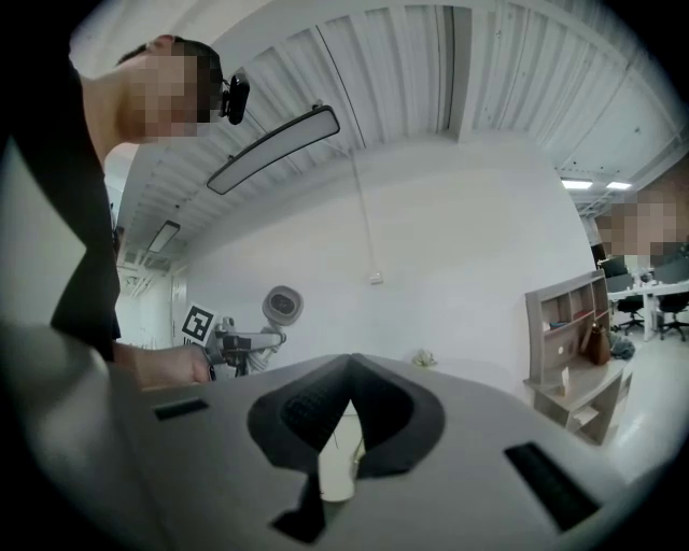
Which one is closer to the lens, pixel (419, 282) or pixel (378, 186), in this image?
Pixel (419, 282).
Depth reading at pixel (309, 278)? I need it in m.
About 1.28 metres.
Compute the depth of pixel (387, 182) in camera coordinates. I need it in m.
About 1.22 metres.
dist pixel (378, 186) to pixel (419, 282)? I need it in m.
About 0.83 metres.
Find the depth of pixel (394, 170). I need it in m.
About 1.22 metres.
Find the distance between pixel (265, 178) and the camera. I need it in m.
About 1.54 metres.
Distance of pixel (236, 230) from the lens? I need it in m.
About 1.72 metres.
